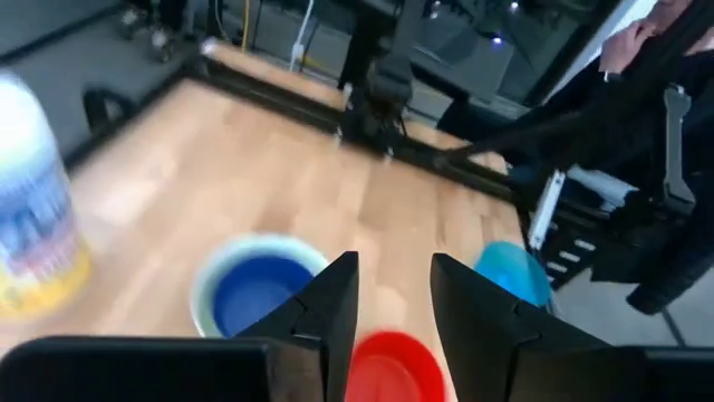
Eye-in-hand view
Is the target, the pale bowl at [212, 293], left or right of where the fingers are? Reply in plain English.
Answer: I'm going with left.
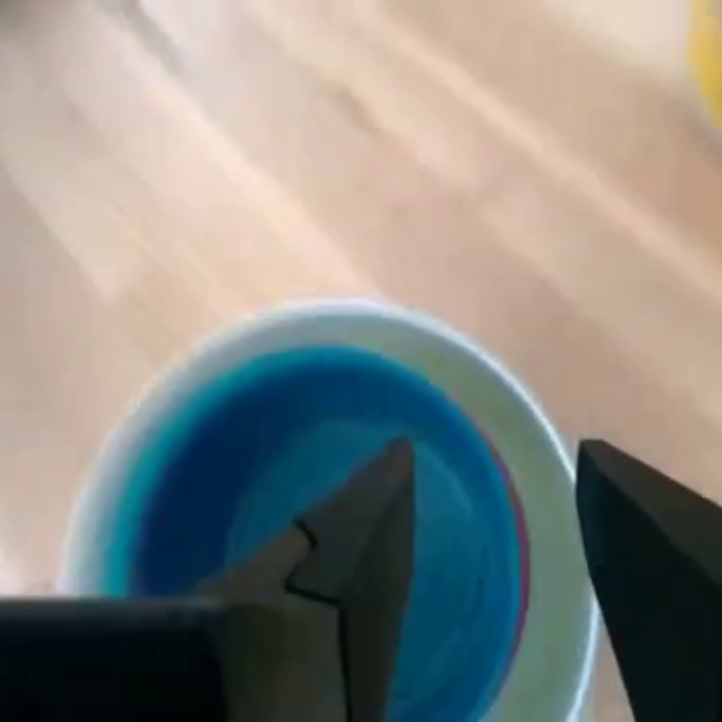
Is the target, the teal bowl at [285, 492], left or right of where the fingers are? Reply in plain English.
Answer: I'm going with left.
